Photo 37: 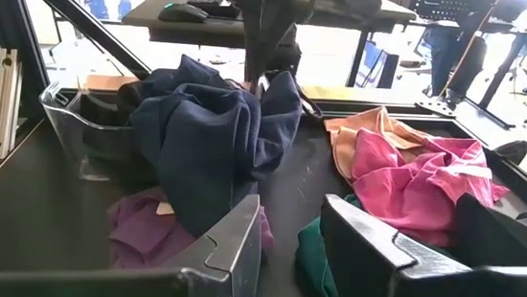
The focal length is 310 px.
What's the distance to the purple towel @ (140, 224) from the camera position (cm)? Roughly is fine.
29 cm
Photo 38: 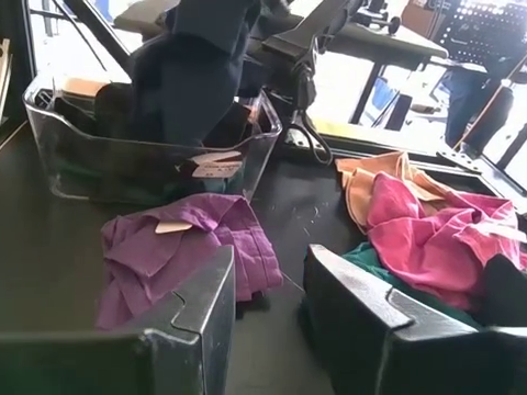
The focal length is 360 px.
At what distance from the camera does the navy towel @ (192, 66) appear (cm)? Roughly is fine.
31 cm
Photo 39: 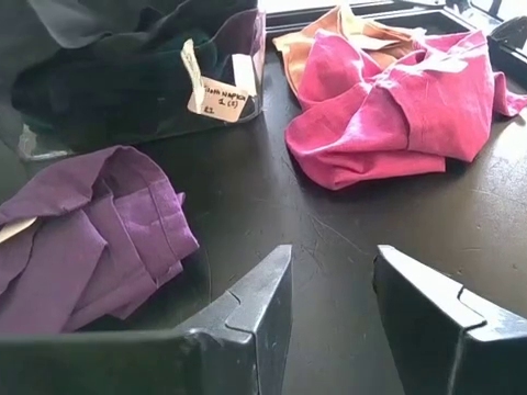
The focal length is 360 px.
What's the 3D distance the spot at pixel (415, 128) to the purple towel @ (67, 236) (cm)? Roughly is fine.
24 cm
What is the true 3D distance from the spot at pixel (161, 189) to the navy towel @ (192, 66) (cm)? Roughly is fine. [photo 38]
13 cm
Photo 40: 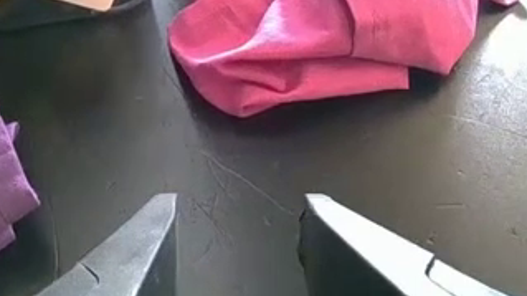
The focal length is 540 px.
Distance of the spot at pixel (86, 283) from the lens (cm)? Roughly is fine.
7 cm
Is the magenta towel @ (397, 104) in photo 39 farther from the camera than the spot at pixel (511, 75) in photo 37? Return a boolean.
False
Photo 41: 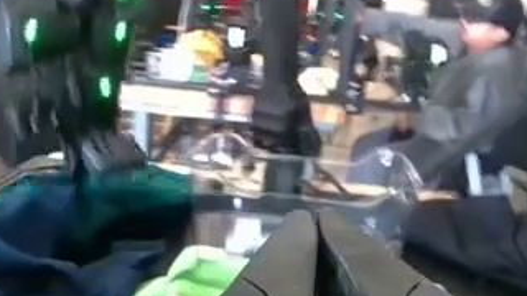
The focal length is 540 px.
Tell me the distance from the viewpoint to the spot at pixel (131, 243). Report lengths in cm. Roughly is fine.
53 cm
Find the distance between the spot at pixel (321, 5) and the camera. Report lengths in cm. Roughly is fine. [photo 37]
27 cm
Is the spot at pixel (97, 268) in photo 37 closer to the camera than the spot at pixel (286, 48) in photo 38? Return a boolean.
True
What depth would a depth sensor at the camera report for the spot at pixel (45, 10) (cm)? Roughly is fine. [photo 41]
43 cm
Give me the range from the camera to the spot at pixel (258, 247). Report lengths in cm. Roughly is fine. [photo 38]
33 cm
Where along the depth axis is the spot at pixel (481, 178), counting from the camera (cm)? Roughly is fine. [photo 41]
79 cm
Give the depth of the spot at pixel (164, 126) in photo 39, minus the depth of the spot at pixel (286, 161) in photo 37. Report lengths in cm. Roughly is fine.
-11 cm
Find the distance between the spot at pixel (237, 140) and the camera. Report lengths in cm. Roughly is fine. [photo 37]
27 cm
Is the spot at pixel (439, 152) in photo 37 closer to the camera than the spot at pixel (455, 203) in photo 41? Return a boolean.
True
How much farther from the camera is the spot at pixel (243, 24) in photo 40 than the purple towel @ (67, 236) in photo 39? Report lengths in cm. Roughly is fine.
8 cm
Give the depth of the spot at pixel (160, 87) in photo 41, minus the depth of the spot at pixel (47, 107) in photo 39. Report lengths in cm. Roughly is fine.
169 cm
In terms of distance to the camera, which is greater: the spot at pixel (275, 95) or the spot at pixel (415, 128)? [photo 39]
The spot at pixel (275, 95)
